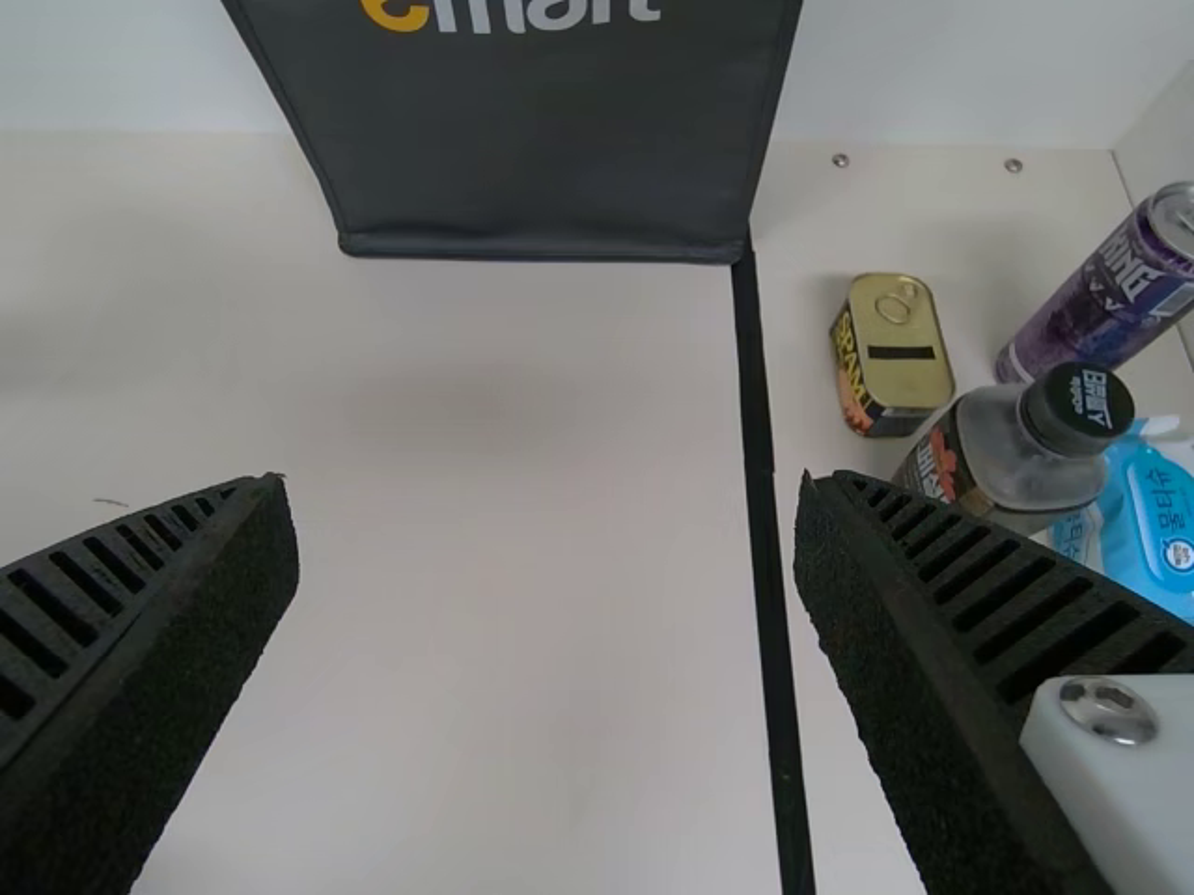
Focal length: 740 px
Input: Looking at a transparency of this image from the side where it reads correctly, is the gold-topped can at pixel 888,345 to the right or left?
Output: Right
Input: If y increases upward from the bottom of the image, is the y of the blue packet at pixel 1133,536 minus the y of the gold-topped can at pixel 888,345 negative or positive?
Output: Negative
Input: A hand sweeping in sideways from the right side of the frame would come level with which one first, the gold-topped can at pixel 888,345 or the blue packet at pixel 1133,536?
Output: The blue packet
